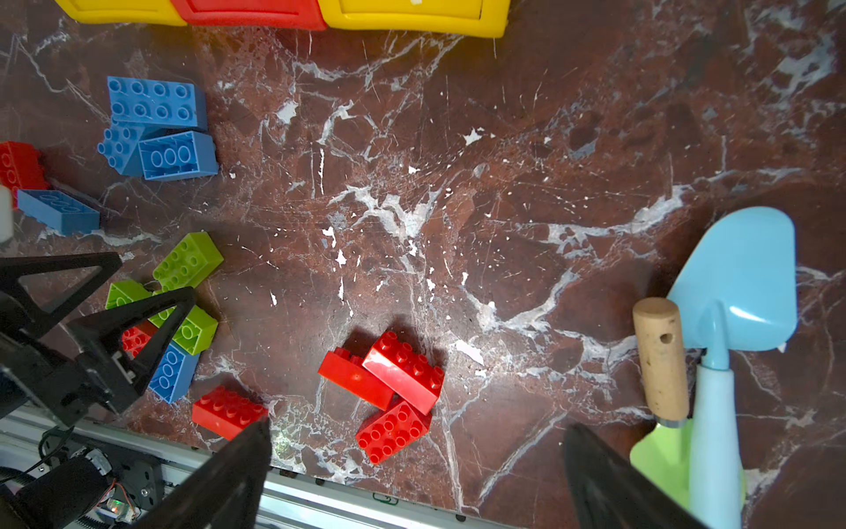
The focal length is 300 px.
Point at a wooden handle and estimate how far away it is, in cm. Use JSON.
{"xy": [662, 368], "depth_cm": 18.8}
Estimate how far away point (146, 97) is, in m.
0.249
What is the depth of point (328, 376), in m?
0.245
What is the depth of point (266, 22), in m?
0.215
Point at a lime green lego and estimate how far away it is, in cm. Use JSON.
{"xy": [195, 258], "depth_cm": 27.9}
